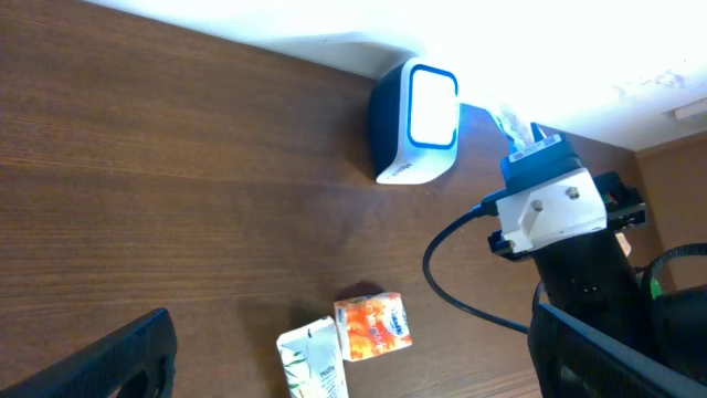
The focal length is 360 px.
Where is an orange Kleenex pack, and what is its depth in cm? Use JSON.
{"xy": [371, 320], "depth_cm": 34.3}
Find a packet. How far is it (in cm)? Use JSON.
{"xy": [307, 346], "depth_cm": 29.7}
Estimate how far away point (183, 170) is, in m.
0.310
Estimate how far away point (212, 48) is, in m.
0.354
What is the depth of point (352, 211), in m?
0.393
